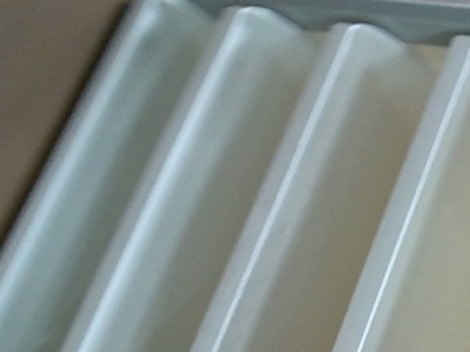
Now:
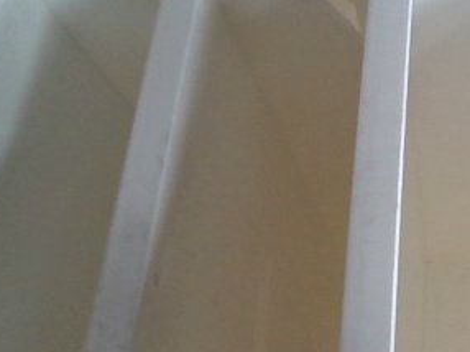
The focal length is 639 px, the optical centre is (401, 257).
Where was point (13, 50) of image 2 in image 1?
[239, 77]
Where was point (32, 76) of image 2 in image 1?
[247, 92]
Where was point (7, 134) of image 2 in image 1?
[227, 126]
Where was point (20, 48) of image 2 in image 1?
[243, 76]
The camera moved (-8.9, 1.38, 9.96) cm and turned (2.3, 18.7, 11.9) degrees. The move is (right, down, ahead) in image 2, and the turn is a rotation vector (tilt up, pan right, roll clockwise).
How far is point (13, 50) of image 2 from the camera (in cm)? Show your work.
Match in image 1: (239, 77)
Lens distortion: small
Corrected for the turn = (239, 77) rotated by (-2.3, -18.7, -11.9) degrees = (-47, 144)
Disparity in y = 144 - 50 = 94 px
Pixels from centre = 144 - 257 = -113 px
Depth = (focal length · move down - pixels from centre · move ahead) / disparity = (639 · 1.38 - (-113) · 9.96) / 94 = (881.82 - (-1125.48)) / 94 = 2007.3 / 94 = 21.4 cm
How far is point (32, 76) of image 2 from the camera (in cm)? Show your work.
Match in image 1: (247, 92)
Lens distortion: small
Corrected for the turn = (247, 92) rotated by (-2.3, -18.7, -11.9) degrees = (-33, 160)
Disparity in y = 160 - 76 = 84 px
Pixels from centre = 160 - 257 = -97 px
Depth = (focal length · move down - pixels from centre · move ahead) / disparity = (639 · 1.38 - (-97) · 9.96) / 84 = (881.82 - (-966.12)) / 84 = 1847.94 / 84 = 22.0 cm
